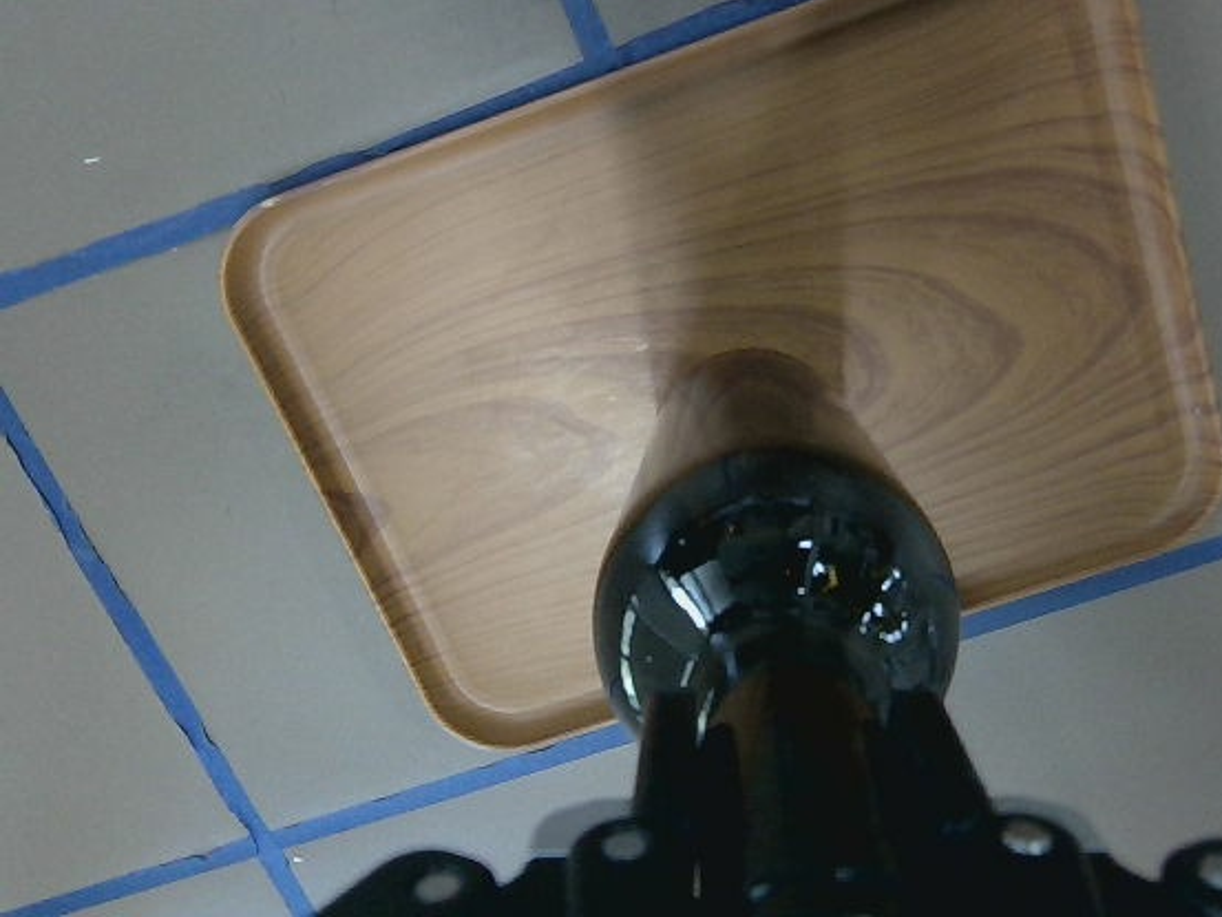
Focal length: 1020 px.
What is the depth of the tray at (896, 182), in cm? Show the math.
True size ≈ 31.6 cm
Edges: (327, 507), (1173, 209)
Apparent size = sqrt((1173 - 327)^2 + (507 - 209)^2) = 897 px
Depth = focal length * true size / apparent size = 1020 * 31.6 / 897 = 35.9 cm
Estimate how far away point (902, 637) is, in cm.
19.3
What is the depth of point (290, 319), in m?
0.352
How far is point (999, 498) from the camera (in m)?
0.380
